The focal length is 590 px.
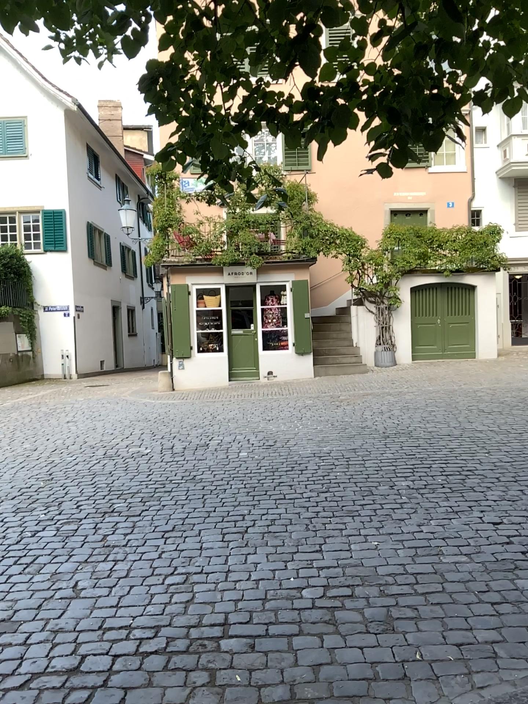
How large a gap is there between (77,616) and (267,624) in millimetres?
1036

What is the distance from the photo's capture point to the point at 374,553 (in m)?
3.79

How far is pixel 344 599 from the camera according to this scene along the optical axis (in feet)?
10.5

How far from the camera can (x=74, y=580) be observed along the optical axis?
3.61 m

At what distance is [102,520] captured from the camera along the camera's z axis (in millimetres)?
4684

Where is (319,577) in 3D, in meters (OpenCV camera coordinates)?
(0.32, 1.35, 3.49)

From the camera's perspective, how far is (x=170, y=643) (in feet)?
9.34

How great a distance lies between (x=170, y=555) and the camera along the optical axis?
12.8 ft

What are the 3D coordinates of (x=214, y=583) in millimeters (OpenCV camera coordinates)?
(-300, 1382, 3477)

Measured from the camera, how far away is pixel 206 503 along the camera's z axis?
16.2 feet

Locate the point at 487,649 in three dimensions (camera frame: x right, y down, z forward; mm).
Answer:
(1008, 1360, 2666)

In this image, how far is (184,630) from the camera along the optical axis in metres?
2.97

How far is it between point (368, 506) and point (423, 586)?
1295mm

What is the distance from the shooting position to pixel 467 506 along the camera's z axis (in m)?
4.45
